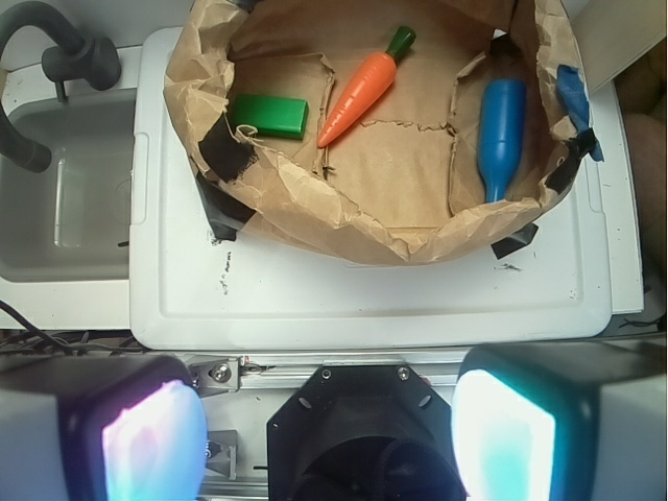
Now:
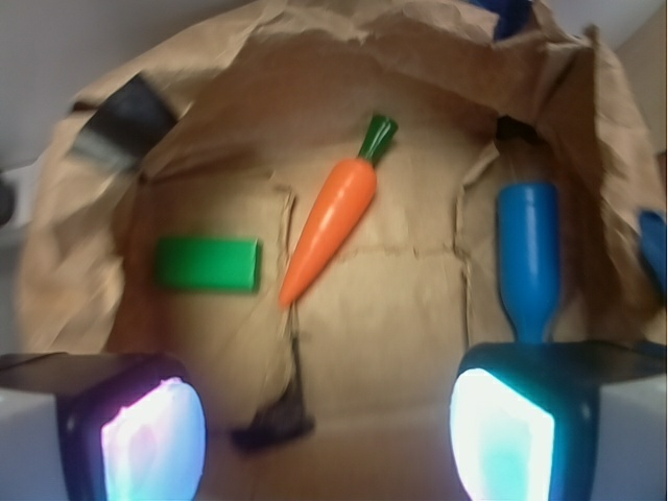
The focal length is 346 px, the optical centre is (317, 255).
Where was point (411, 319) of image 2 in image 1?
[410, 172]
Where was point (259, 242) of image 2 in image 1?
[307, 104]
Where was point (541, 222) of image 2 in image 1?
[510, 107]
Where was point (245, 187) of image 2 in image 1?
[301, 68]
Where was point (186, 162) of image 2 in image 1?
[261, 46]
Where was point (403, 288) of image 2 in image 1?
[407, 150]
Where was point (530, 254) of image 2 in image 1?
[500, 128]
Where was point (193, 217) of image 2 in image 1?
[261, 85]
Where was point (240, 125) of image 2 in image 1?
[304, 23]
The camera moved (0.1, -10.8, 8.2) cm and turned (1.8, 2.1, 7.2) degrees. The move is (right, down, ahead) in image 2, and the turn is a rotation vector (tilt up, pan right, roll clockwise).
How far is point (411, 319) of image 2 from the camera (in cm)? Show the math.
In image 1: (410, 172)
Lens distortion: small
Without the rotation = (410, 172) rotated by (-1.8, -2.1, -7.2) degrees = (386, 174)
Disparity in y = 174 − 319 = -145 px
Pixels from centre = 174 − 255 = -81 px
Depth = (focal length × move down − pixels from centre × move ahead) / disparity = (346 × (-10.8) − (-81) × 8.2) / (-145) = (-3736.8 − (-664.2)) / (-145) = -3072.6 / (-145) = 21.2 cm
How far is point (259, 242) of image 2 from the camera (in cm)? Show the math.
In image 1: (307, 104)
Lens distortion: small
Without the rotation = (307, 104) rotated by (-1.8, -2.1, -7.2) degrees = (277, 120)
Disparity in y = 120 − 242 = -122 px
Pixels from centre = 120 − 255 = -135 px
Depth = (focal length × move down − pixels from centre × move ahead) / disparity = (346 × (-10.8) − (-135) × 8.2) / (-122) = (-3736.8 − (-1107)) / (-122) = -2629.8 / (-122) = 21.6 cm
